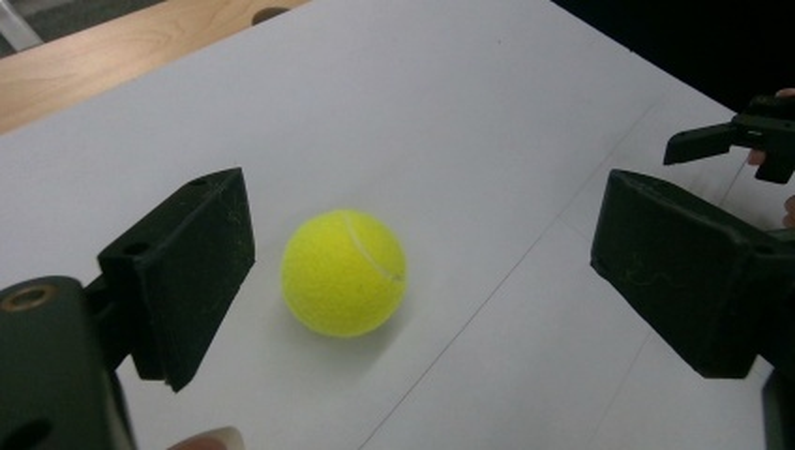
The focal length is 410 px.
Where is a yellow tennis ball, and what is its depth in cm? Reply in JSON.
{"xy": [344, 274], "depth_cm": 18.7}
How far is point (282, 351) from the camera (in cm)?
22.3
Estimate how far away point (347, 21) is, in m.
0.378
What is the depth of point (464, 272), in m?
0.266
